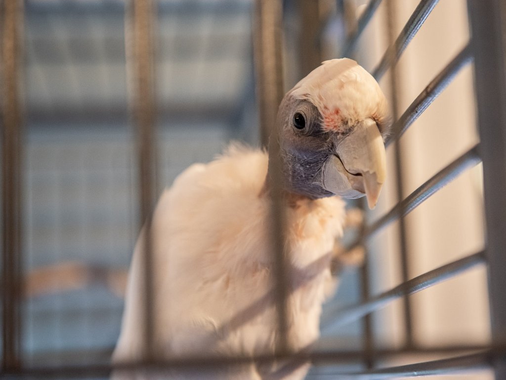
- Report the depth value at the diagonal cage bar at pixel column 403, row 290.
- About 0.37 metres.
